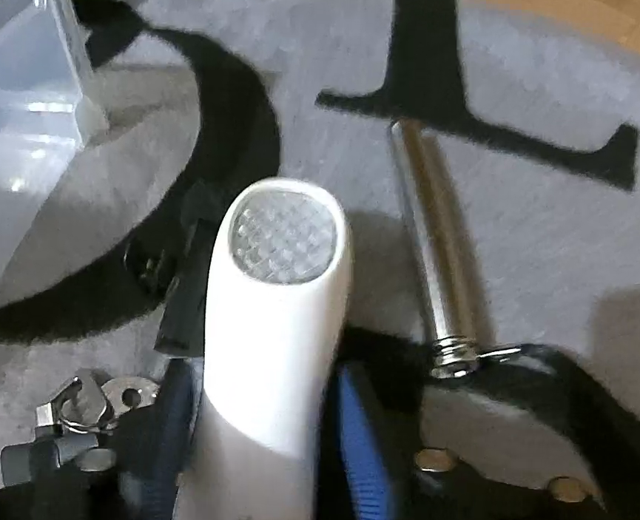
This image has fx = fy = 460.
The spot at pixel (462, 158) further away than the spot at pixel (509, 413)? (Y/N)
Y

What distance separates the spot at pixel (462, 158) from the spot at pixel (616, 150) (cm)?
9.7

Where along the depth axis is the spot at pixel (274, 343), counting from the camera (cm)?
10.5

